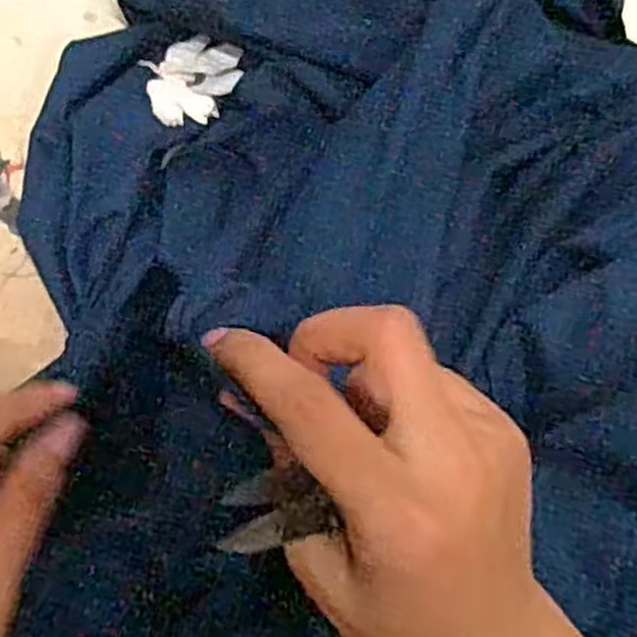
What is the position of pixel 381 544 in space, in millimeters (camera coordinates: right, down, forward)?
(16, 59, 238)

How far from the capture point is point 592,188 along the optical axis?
46.3 centimetres

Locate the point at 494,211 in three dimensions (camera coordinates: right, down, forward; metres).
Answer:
(0.095, -0.060, 0.449)

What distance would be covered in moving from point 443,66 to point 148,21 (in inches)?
7.81

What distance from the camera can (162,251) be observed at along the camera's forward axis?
1.430 feet

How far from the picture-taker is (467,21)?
0.510 metres

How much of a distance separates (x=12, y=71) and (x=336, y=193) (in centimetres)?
23.4

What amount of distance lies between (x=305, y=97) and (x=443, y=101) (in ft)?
0.275

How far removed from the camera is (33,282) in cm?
43.8

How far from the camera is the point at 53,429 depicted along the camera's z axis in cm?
26.4

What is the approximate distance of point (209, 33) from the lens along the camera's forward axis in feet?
1.711

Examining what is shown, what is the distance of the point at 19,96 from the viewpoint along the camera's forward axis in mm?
491

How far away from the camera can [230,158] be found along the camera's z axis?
0.465m

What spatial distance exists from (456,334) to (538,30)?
229 millimetres

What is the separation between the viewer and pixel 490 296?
42.3cm

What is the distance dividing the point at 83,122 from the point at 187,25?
4.33 inches

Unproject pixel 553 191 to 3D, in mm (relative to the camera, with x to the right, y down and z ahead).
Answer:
(129, -72, 461)

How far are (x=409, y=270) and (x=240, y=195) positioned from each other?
0.103 metres
